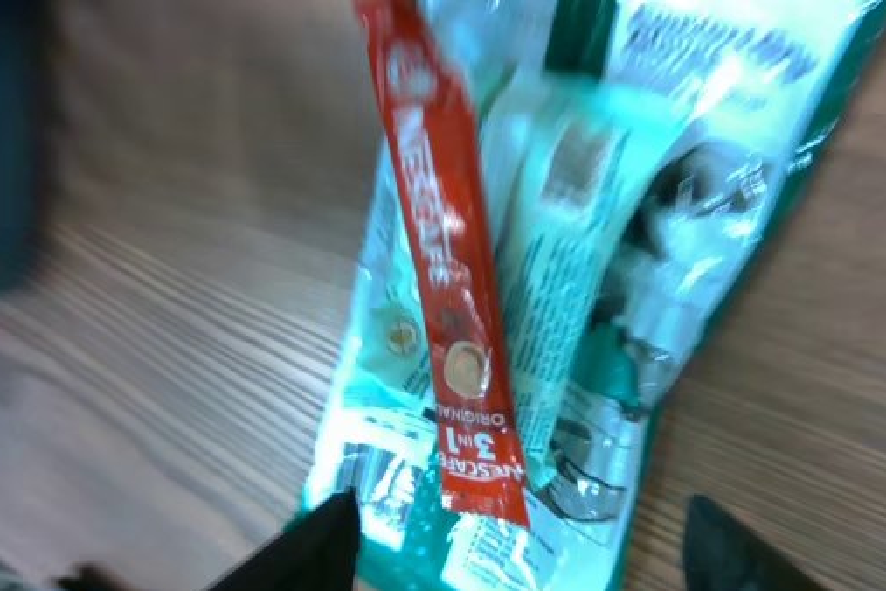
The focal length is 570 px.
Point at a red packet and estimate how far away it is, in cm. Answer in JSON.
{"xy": [418, 84], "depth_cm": 14.4}
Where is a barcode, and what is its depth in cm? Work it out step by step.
Pixel: (582, 156)
Opposite edges: (564, 206), (591, 130)
Size in pixels = sqrt((591 - 564)^2 + (206 - 130)^2) = 81 px
Real size: about 2.2 cm
Depth = focal length * real size / size in pixels = 570 * 2.2 / 81 = 15.5 cm
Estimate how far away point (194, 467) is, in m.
0.298
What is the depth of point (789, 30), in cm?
14.2
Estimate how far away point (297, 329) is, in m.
0.247
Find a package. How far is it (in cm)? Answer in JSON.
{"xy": [659, 104], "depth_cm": 15.5}
